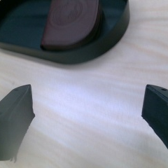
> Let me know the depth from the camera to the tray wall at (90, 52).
19.4 centimeters
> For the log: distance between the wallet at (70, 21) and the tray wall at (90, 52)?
5.7 centimeters
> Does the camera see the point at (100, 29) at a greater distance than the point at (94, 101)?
yes
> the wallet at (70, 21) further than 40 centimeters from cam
no
